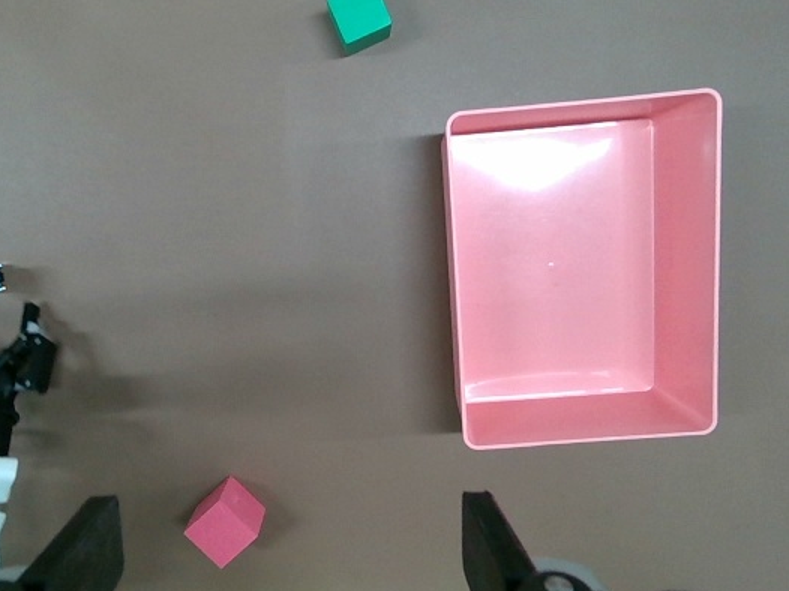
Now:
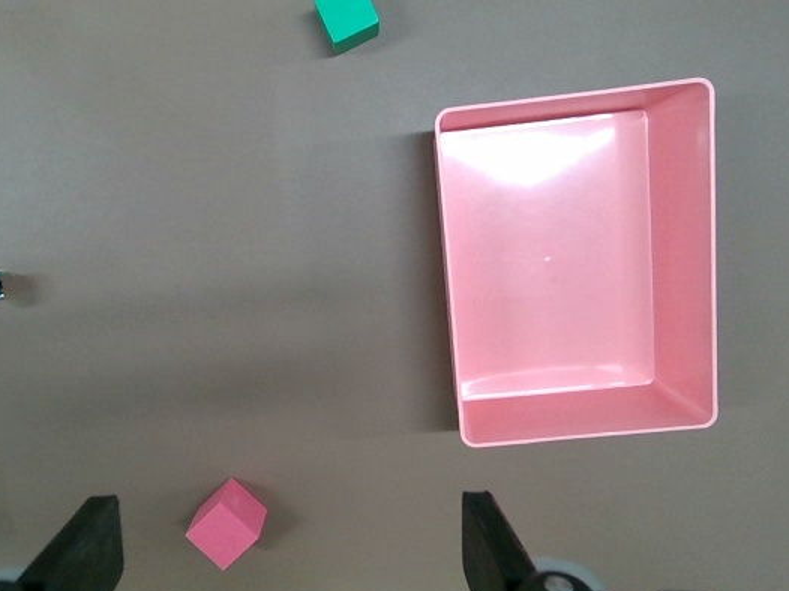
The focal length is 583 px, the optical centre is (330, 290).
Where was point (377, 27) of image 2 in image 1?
[389, 29]
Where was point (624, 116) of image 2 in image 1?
[630, 124]
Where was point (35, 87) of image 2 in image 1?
[43, 79]
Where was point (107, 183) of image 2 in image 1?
[113, 178]
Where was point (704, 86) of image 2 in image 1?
[711, 96]
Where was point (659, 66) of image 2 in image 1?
[666, 76]
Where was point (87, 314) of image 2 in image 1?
[90, 308]
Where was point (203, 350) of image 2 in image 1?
[205, 347]
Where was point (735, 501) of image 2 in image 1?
[730, 508]
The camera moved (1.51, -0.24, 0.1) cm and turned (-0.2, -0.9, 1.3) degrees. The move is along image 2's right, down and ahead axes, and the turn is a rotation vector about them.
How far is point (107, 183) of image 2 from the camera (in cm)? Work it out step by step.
In image 1: (113, 178)
Lens distortion: small
With the camera's turn undone = (113, 178) rotated by (0.2, 0.9, -1.3) degrees = (121, 181)
Shift in x = 121 − 107 = 14 px
Pixels from centre = 121 − 330 = -209 px
Depth = (focal length × move right − pixels from centre × move ahead) ÷ shift = (583 × 1.51 − (-209) × 0.1) ÷ 14 = (880.33 − (-20.9)) ÷ 14 = 901.23 ÷ 14 = 64.4 cm
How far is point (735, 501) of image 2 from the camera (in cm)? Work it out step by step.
In image 1: (730, 508)
Lens distortion: small
With the camera's turn undone = (730, 508) rotated by (0.2, 0.9, -1.3) degrees = (748, 499)
Shift in x = 748 − 735 = 13 px
Pixels from centre = 748 − 330 = 418 px
Depth = (focal length × move right − pixels from centre × move ahead) ÷ shift = (583 × 1.51 − 418 × 0.1) ÷ 13 = (880.33 − 41.8) ÷ 13 = 838.53 ÷ 13 = 64.5 cm
